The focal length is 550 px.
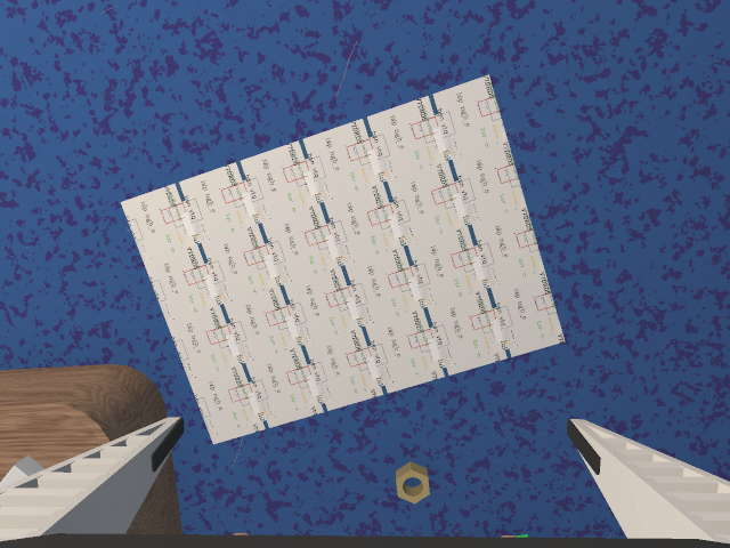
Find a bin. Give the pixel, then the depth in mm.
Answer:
[102, 409], 379 mm

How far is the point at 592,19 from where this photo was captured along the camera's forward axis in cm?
38.8

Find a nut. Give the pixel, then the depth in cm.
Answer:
(415, 491), 44.2 cm

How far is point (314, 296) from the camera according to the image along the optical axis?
16.91 inches

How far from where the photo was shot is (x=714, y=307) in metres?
0.414

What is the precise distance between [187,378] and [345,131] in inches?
9.24

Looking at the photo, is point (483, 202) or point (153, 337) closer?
point (483, 202)

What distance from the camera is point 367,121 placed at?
0.407 metres

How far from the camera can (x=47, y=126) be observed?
16.57 inches

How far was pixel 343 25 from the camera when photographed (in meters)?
0.398

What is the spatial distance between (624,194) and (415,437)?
0.812 feet

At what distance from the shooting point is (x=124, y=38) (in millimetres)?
408

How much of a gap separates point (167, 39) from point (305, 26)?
104 millimetres

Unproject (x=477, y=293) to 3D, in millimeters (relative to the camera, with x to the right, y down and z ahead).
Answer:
(87, 15, 422)

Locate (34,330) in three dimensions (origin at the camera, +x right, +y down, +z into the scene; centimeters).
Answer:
(-27.1, 4.6, 44.7)

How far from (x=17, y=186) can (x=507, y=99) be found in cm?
38.3

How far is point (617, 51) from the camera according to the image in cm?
39.1

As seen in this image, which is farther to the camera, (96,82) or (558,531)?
(558,531)
